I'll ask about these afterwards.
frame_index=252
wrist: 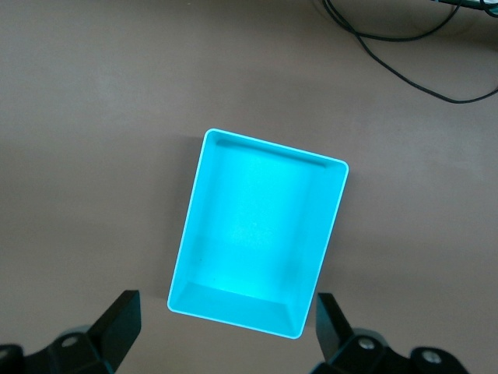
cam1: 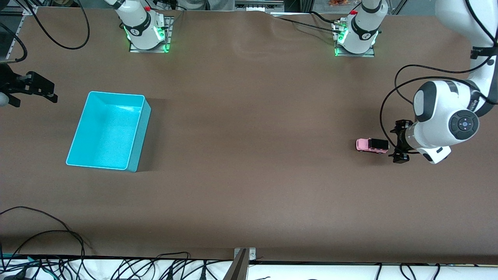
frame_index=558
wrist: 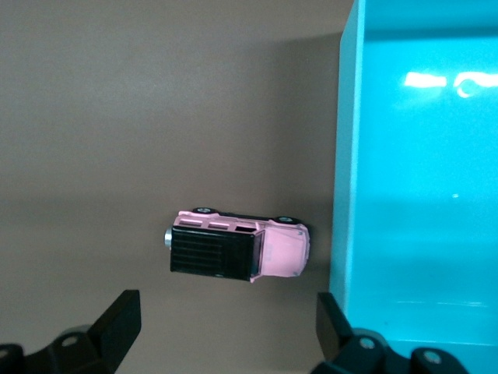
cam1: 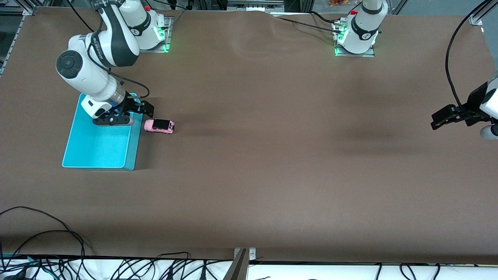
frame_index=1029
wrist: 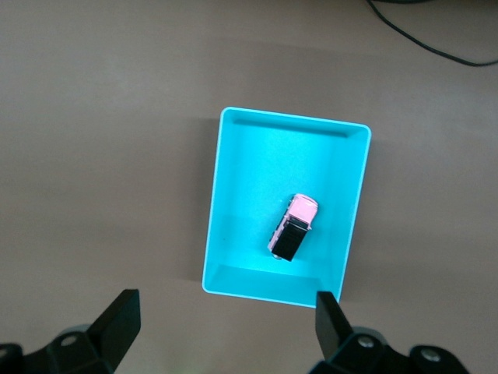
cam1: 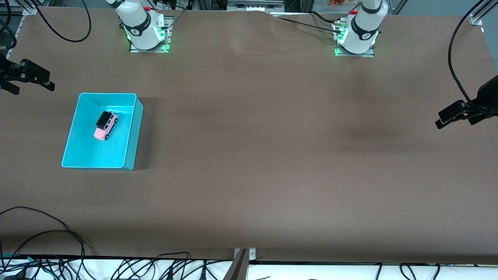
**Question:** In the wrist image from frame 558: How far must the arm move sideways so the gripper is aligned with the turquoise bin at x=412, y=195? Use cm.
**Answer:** right: 16.5 cm

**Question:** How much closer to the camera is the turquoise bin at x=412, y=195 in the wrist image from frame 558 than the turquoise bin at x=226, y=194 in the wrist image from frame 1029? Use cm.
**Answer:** 31.7 cm

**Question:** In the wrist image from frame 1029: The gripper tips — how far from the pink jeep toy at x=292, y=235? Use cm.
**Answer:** about 40.8 cm

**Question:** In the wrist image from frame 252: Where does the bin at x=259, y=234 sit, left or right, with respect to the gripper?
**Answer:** right

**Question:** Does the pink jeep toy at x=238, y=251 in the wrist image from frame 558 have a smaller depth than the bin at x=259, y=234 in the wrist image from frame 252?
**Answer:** yes

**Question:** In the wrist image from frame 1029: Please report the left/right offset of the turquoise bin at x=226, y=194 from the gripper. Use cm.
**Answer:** left: 3.4 cm

